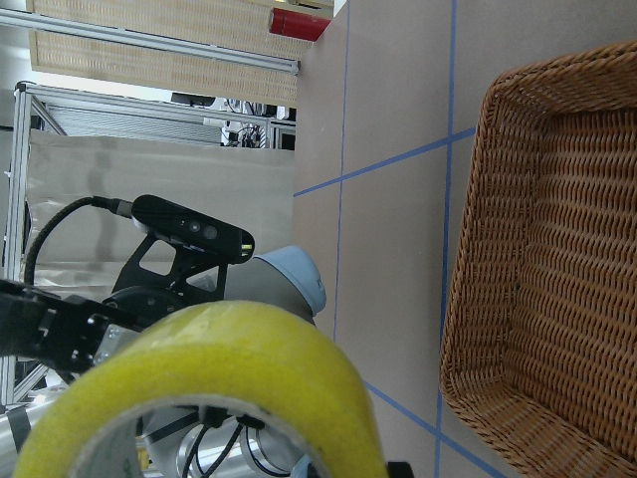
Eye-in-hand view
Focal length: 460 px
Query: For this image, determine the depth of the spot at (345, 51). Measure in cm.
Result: 102.6 cm
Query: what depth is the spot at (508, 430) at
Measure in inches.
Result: 16.8 in
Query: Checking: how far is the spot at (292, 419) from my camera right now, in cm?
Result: 10.5 cm
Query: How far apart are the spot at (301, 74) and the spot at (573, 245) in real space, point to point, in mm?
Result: 1110 mm
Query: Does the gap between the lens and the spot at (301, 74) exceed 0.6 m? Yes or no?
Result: Yes
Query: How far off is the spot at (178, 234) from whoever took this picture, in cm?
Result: 31.6 cm
